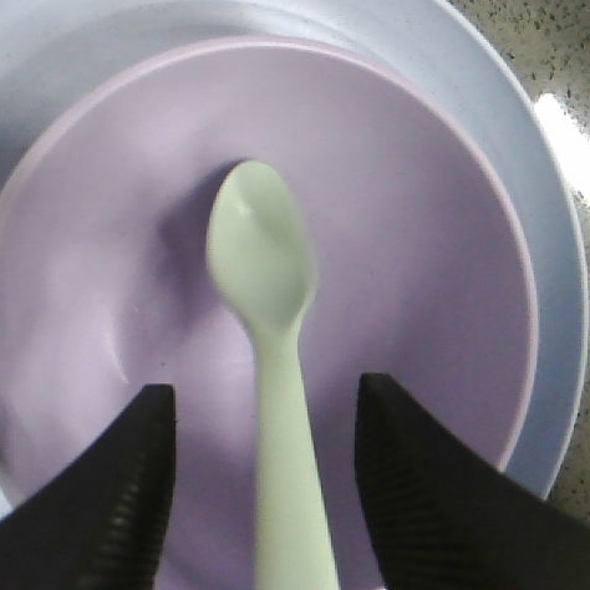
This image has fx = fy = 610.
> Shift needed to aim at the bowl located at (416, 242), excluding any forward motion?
Shift it 4.2 cm to the right and 1.7 cm up.
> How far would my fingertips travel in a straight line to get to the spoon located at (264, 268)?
approx 4.8 cm
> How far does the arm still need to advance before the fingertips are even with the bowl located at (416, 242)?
5.5 cm.
